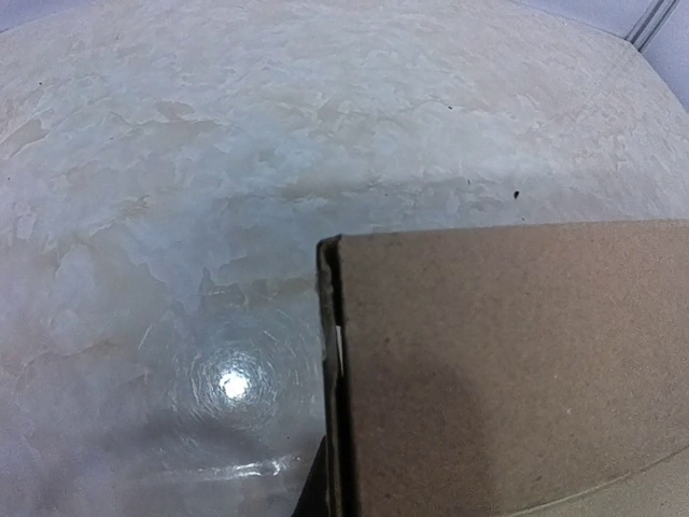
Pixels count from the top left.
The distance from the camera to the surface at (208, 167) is 7.6 in.
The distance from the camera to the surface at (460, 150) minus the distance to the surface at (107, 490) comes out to 4.3 in.
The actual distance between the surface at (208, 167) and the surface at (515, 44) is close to 12.6 in.
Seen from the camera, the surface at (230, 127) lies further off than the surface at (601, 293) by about 5.7 in.
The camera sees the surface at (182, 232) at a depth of 6.9 in.
